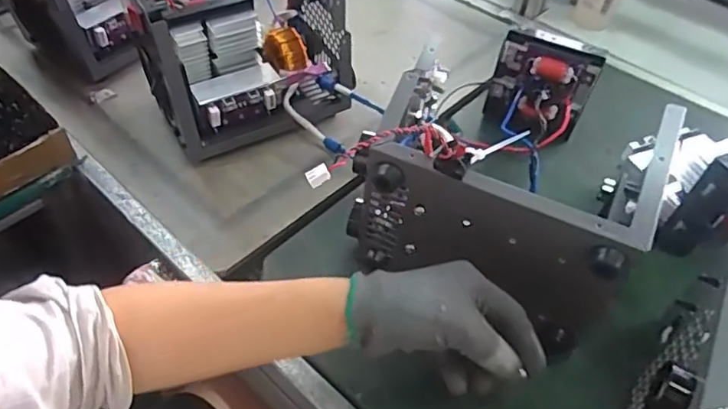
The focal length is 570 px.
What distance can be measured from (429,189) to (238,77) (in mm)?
303

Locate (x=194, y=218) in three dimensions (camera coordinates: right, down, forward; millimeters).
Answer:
(-178, 14, 589)

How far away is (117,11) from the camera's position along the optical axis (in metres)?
0.730

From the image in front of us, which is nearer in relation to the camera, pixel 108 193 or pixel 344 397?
pixel 344 397

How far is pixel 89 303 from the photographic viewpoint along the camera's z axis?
387mm

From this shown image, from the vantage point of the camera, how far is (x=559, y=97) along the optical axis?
0.656 metres

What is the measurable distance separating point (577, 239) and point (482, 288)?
76mm

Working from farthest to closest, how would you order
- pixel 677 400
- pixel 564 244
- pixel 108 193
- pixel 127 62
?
pixel 127 62, pixel 108 193, pixel 564 244, pixel 677 400

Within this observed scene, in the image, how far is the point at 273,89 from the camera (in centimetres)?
64.2

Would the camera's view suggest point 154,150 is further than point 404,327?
Yes

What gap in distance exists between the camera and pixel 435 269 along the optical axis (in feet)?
1.376

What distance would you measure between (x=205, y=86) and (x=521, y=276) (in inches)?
15.51

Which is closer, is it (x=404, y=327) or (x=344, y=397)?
(x=404, y=327)

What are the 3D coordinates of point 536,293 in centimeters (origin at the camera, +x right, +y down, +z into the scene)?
(13.9, 7.3, 48.6)

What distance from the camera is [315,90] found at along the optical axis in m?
0.716

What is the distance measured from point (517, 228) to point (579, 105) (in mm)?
294

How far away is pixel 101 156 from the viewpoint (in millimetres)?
634

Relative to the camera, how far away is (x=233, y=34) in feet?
2.089

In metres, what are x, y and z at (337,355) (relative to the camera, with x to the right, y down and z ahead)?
(-0.024, 0.128, 0.490)

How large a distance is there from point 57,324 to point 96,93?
427mm

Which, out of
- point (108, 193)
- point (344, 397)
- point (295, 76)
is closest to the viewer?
point (344, 397)

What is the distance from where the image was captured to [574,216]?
1.369ft

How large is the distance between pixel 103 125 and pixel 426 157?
0.430 metres
